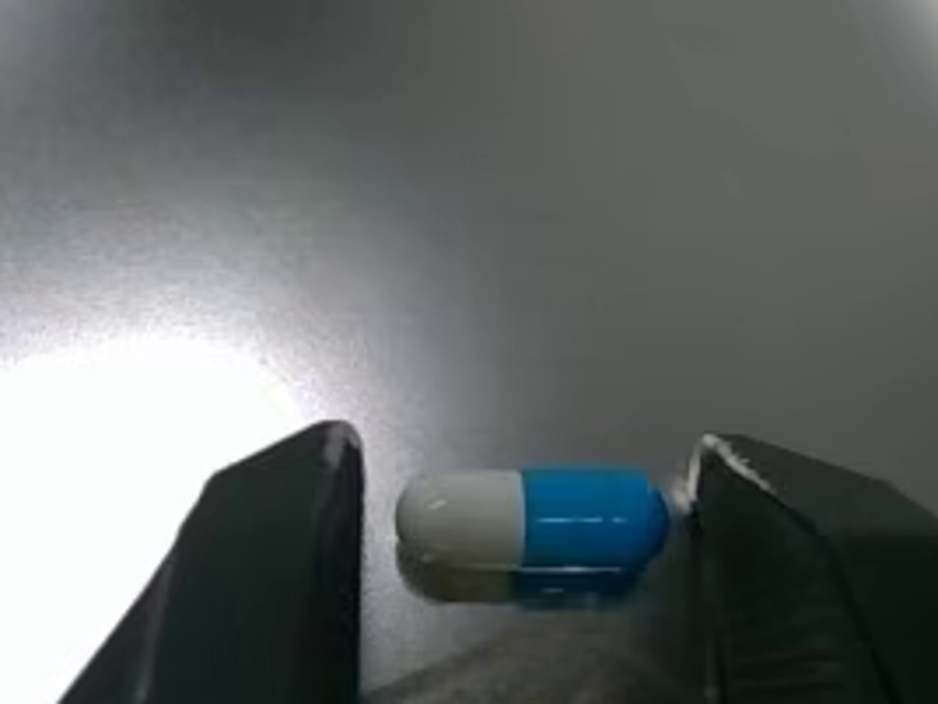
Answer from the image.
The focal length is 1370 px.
Operator: How long is the blue-white capsule at <544, 516> from one end to the other?
Robot: 2.0 cm
Operator: Please report the distance between the lens and the blue-white capsule at <544, 516>.
Robot: 10.0 cm
